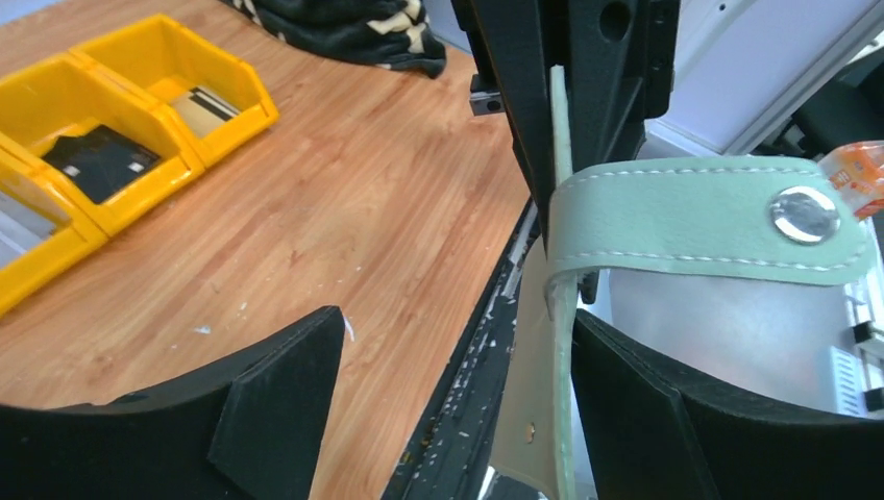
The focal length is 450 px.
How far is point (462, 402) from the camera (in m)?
0.458
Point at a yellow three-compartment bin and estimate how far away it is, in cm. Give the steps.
Position in the image: (108, 83)
Endpoints: (38, 63), (142, 214)
Apparent size = √((142 − 38)² + (214 − 63)²) = 183 px
Actual size ≈ 19.1 cm
Depth = focal length × actual size / apparent size = 450 × 19.1 / 183 = 47.0 cm
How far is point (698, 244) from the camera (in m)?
0.073
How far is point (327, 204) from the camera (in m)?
0.546
